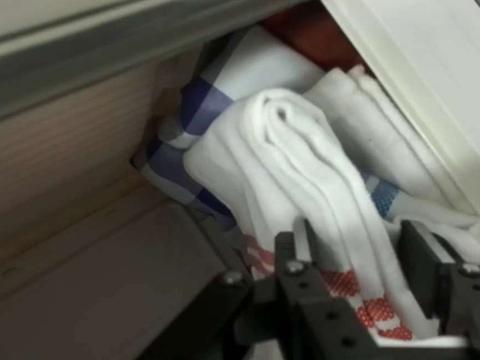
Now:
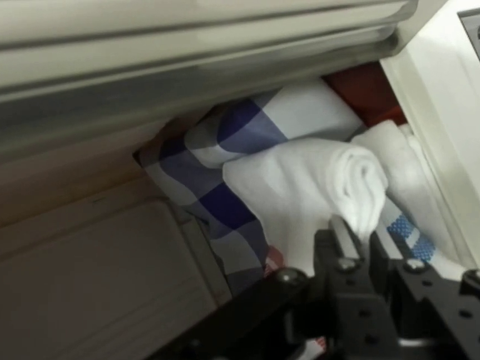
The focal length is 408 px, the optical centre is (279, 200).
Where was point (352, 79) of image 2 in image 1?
[308, 30]
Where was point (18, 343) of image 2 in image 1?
out of view
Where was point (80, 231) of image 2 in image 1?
[98, 245]
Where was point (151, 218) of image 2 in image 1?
[167, 221]
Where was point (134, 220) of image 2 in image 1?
[150, 225]
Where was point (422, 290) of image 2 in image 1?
on the gripper
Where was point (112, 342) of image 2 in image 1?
hidden
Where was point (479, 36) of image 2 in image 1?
out of view
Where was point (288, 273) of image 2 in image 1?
on the gripper
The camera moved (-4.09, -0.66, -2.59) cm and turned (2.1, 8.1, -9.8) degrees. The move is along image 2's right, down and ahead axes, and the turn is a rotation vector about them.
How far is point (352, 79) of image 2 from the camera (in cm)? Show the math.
Match in image 1: (308, 30)
Lens distortion: small
Corrected for the turn = (308, 30) rotated by (-2.1, -8.1, 9.8) degrees = (277, 50)
Shift in x = 277 − 352 = -75 px
Pixels from centre = 277 − 279 = -2 px
Depth = (focal length × move right − pixels from centre × move ahead) ÷ shift = (408 × (-4.09) − (-2) × (-2.59)) ÷ (-75) = (-1668.72 − 5.18) ÷ (-75) = -1673.9 ÷ (-75) = 22.3 cm
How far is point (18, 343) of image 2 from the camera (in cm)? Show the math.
Match in image 1: out of view, so can't triangulate
Depth by eye ≈ 32.2 cm
